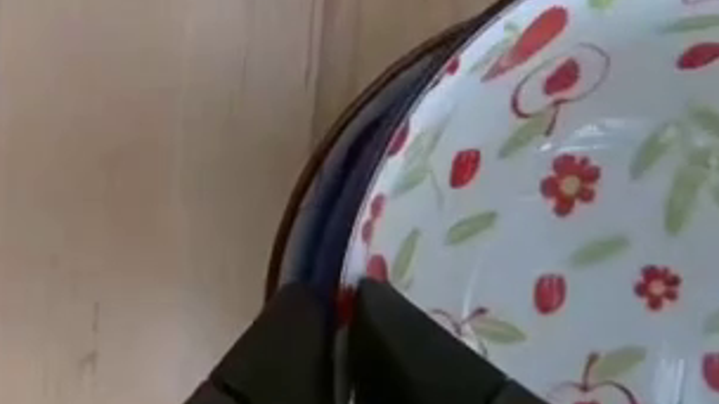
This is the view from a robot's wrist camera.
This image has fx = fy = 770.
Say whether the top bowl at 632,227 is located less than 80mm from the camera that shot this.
no
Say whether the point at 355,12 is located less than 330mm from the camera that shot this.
yes
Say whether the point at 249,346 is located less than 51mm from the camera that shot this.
no
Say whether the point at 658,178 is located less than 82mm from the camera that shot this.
no
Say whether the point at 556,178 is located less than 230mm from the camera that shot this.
yes
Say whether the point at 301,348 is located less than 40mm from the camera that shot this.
no
